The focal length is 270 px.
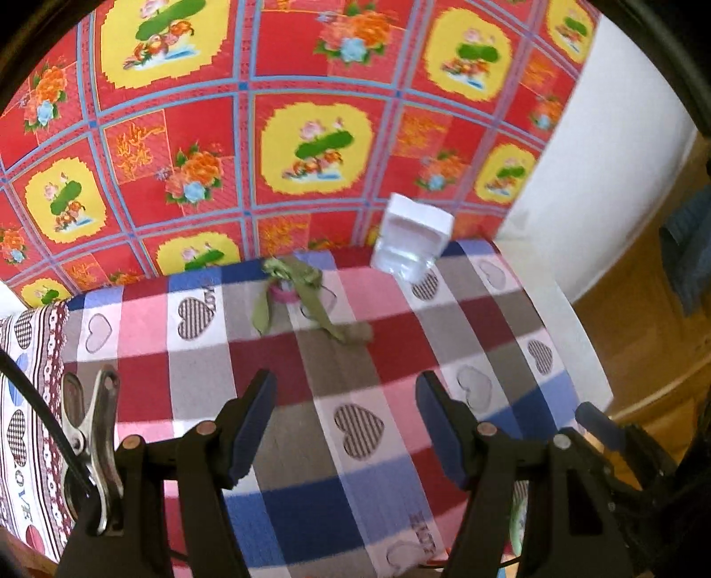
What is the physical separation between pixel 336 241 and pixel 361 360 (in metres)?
0.171

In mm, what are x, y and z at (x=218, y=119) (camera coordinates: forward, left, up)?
(183, 111, 164)

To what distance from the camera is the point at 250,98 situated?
6.94 inches

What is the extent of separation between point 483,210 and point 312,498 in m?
0.464

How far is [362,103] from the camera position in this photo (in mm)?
211

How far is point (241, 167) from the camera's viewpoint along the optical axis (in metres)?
0.235

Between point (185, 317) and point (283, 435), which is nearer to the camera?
point (283, 435)

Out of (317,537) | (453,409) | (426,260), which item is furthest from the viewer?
(426,260)

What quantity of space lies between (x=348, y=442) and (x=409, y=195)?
0.303m

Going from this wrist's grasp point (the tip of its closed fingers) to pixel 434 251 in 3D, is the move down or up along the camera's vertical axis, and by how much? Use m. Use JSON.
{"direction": "up", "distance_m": 0.095}

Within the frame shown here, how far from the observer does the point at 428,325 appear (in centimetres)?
32.4

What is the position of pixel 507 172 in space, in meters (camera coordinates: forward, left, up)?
(0.328, -0.253, 0.202)

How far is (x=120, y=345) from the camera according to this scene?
24.2 centimetres

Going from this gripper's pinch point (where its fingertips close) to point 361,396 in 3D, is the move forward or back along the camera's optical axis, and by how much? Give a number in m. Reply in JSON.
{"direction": "forward", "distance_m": 0.134}

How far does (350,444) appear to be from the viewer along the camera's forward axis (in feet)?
0.769

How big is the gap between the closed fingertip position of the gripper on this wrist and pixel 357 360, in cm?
15.9

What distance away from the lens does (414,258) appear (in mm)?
347

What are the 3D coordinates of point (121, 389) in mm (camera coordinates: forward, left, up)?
(215, 246, -95)

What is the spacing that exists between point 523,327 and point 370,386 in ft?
0.858

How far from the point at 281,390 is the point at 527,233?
58.3 centimetres

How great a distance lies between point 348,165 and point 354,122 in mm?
53

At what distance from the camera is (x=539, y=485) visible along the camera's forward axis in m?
0.050

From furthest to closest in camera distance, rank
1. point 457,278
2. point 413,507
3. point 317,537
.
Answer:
point 457,278 > point 413,507 > point 317,537

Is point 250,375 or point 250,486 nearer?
point 250,486

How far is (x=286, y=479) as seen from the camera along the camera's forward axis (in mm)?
207

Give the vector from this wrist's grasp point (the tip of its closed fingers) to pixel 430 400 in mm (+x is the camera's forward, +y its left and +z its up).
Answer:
(-37, -33, -1)

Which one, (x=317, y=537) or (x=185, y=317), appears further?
(x=185, y=317)
